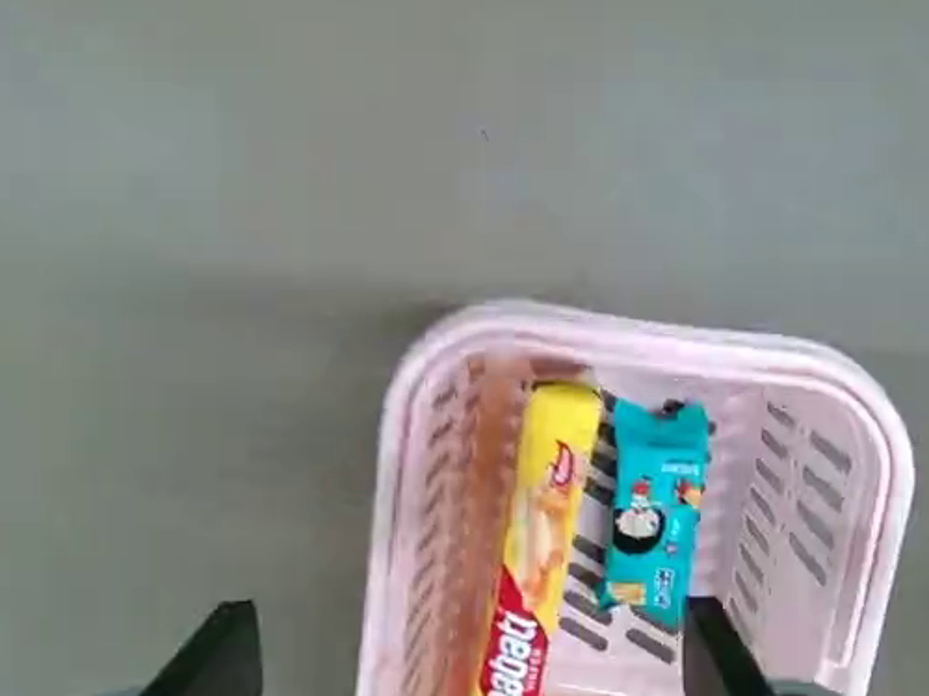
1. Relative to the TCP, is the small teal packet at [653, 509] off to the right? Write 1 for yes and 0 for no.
1
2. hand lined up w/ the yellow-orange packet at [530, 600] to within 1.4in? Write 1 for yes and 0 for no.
0
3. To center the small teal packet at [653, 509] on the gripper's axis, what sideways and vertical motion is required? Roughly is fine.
right: 8cm / down: 6cm
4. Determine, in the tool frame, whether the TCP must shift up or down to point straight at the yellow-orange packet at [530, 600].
down
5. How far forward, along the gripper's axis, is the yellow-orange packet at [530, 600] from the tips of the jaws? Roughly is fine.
18cm
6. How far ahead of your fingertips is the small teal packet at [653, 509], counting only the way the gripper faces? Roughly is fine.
23cm
